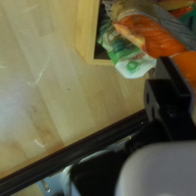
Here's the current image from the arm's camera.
In camera coordinates, the baby-food box @ x=89, y=11 has a depth of 327 mm.
The distance from the camera to the spot at x=142, y=139 comes out to 119 mm.
The spot at x=16, y=77 is at a depth of 379 mm.
From the lens, the spot at x=85, y=164 is about 112 mm away.
